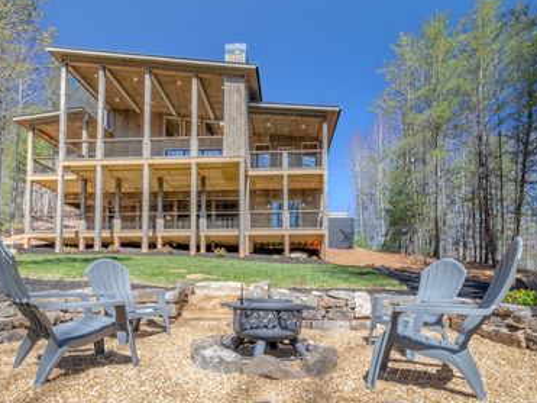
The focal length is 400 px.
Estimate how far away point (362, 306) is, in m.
5.168
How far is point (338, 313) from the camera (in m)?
5.129
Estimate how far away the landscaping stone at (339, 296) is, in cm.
523.6
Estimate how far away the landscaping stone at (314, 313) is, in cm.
512.1
